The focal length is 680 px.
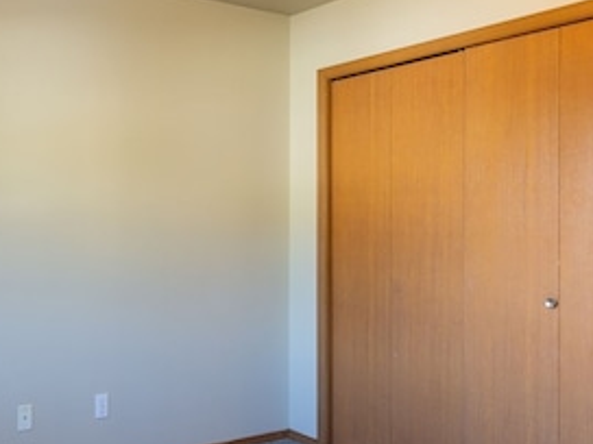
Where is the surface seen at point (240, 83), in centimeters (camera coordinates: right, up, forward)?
(-31, 75, 368)

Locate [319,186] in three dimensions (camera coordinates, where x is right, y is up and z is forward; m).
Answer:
(0.10, 0.19, 3.75)

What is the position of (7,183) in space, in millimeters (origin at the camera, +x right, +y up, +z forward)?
(-1257, 169, 2775)

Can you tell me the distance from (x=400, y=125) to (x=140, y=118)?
1.25 m

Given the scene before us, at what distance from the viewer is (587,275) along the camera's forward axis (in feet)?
9.35

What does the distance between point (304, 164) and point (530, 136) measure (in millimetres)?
1213

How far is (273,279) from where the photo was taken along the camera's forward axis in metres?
3.83

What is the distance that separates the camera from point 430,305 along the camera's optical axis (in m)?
3.35

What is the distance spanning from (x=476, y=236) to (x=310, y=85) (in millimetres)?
1233

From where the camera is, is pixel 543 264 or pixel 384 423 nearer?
pixel 543 264

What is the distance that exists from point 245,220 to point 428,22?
4.27 feet

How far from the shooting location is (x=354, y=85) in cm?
366

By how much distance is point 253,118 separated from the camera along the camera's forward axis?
3.75 meters

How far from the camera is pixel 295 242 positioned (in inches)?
153

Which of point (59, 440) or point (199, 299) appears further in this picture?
point (199, 299)

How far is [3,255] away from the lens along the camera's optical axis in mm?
2767

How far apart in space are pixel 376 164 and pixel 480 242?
667 millimetres

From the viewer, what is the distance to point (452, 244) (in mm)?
3270

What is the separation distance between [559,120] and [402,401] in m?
1.45

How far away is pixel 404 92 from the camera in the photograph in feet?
11.3
